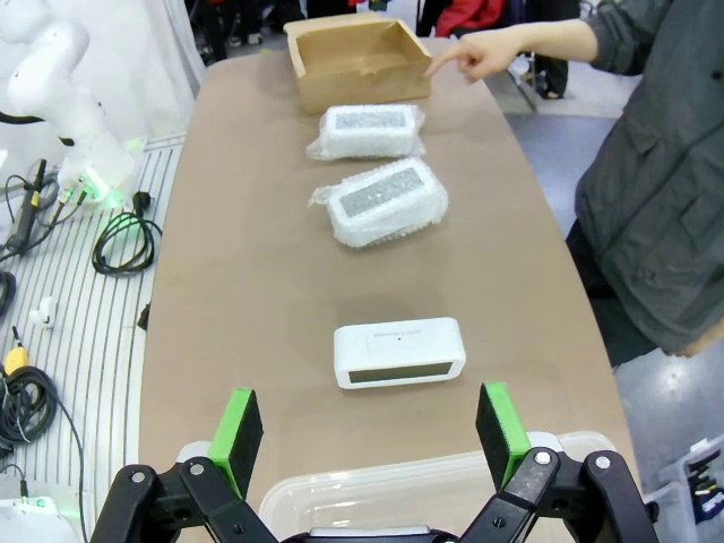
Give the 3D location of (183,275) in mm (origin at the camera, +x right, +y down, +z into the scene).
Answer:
(-253, -8, 546)

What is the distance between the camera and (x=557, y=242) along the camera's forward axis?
1.814ft

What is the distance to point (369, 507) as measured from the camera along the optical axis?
0.392 metres

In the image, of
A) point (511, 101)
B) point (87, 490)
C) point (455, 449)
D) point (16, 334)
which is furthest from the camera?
point (511, 101)

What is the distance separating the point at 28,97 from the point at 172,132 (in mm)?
1487

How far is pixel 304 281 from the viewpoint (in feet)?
1.752

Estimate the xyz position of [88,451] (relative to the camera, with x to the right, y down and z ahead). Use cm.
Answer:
(-45.7, 28.5, 53.7)

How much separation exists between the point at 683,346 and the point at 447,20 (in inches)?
80.77

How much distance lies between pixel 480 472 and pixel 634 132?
533mm

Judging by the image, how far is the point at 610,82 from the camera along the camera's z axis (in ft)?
7.810

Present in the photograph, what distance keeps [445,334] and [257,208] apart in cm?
34.7

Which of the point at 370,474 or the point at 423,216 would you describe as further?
the point at 423,216

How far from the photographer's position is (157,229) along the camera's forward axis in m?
0.739

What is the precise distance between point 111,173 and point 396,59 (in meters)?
0.678

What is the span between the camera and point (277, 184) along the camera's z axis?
624 mm

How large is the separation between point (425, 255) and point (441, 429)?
230 mm

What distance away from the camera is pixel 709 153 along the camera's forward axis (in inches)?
14.66

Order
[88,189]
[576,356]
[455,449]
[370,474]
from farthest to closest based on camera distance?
1. [88,189]
2. [576,356]
3. [455,449]
4. [370,474]

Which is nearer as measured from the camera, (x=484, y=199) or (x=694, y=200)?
(x=694, y=200)

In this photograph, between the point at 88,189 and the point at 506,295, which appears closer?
the point at 506,295

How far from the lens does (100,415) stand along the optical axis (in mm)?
570

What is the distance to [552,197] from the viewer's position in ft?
5.863

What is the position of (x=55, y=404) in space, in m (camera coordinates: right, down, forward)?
(-0.548, 0.220, 0.567)
